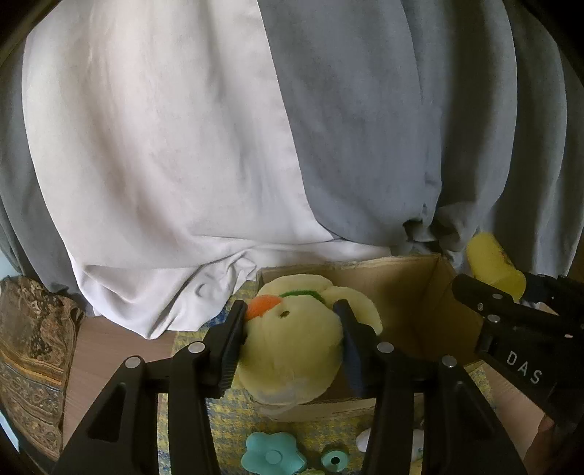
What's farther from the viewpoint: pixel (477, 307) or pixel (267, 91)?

pixel (267, 91)

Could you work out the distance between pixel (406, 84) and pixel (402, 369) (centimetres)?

26.4 cm

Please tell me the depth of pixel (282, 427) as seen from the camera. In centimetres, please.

22.7 cm

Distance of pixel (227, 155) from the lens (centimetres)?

24.2 cm

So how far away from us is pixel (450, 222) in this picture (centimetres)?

29.8 cm

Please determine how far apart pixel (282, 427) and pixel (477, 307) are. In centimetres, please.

27.0 cm

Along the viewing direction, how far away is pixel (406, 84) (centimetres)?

17.3 cm

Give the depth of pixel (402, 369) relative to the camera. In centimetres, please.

6.1 cm

